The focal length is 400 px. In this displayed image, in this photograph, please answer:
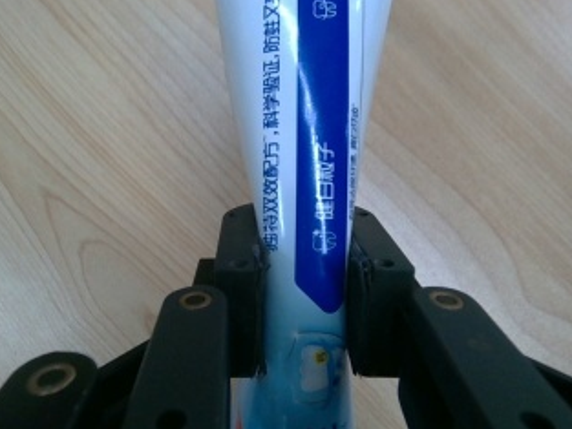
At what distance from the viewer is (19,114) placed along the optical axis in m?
0.18

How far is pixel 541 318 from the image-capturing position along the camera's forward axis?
6.78 inches

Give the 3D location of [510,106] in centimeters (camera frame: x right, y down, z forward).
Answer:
(10.3, -5.0, 18.9)

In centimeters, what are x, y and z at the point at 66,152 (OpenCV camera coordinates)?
(-10.0, -2.8, 17.5)

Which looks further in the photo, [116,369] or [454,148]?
[454,148]

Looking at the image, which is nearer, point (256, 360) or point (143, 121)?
point (256, 360)

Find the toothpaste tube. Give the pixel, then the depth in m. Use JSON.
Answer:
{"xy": [304, 104], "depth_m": 0.077}

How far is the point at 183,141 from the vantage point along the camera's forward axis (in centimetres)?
17.9

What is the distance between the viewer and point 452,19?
0.20 metres

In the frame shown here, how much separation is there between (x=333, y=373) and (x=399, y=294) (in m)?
0.02

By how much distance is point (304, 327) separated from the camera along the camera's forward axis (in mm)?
81

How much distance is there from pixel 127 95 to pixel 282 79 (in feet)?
0.43

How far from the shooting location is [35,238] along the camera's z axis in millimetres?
168

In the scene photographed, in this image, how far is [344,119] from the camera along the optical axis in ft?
0.26

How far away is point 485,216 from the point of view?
0.18m

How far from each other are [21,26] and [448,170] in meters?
0.21

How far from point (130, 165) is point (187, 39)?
0.221 feet

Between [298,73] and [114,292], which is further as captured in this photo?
[114,292]
